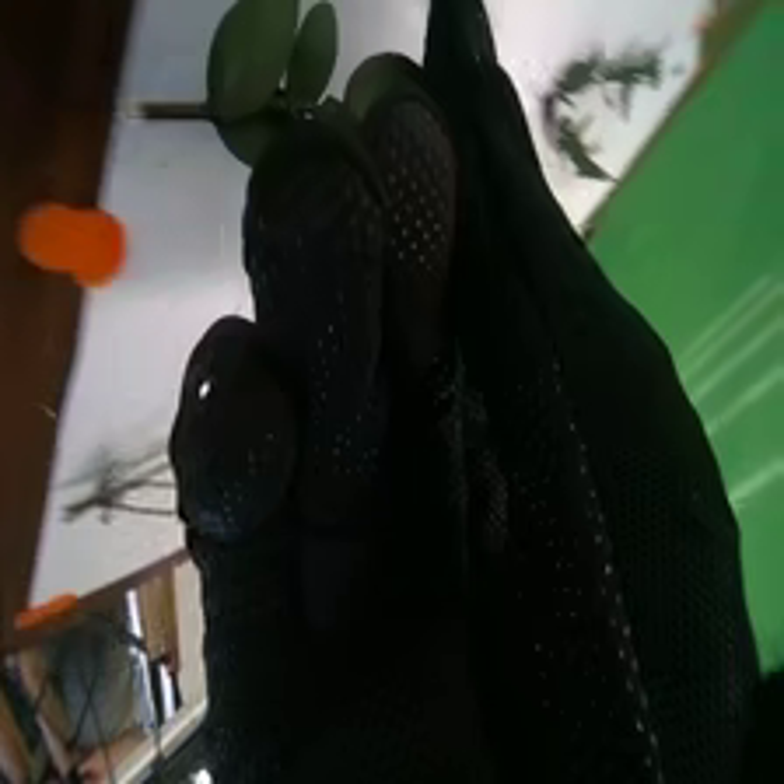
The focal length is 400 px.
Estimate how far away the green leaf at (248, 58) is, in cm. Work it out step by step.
True size ~ 1.8 cm
Endpoints: (210, 51), (286, 66)
Apparent size = sqrt((286 - 210)**2 + (66 - 51)**2) = 77 px
Distance from the camera = focal length * true size / apparent size = 400 * 1.8 / 77 = 9.4 cm
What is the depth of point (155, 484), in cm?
17.9
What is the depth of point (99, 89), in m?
0.082
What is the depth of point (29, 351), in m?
0.105
